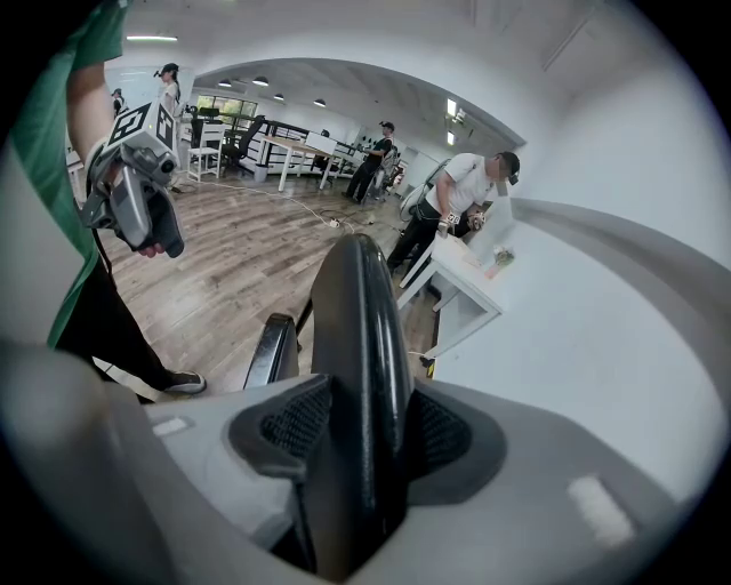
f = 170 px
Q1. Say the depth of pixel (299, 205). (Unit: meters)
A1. 2.378

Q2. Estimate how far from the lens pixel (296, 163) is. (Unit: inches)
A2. 127.4

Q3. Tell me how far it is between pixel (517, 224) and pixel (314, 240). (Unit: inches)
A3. 86.1

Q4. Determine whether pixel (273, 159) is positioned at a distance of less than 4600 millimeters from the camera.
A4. Yes

